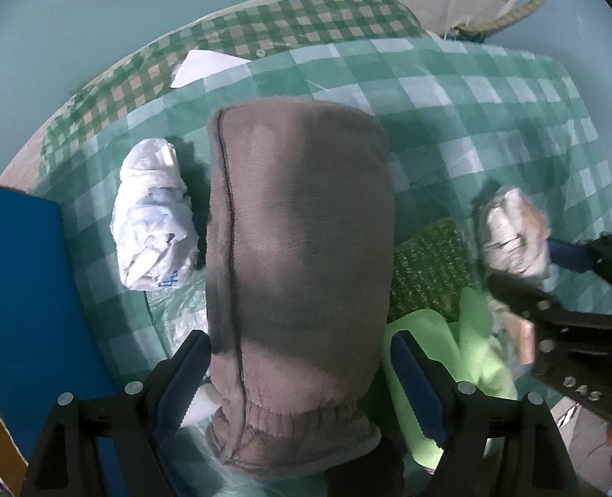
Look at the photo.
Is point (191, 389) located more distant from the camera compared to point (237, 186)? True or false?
False.

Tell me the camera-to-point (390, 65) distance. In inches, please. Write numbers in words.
Seven inches.

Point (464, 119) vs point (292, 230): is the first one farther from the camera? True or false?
True.

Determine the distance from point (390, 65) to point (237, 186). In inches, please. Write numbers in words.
Six inches.

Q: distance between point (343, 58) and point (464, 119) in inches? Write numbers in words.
Four inches.

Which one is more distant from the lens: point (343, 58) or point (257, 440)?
Point (343, 58).

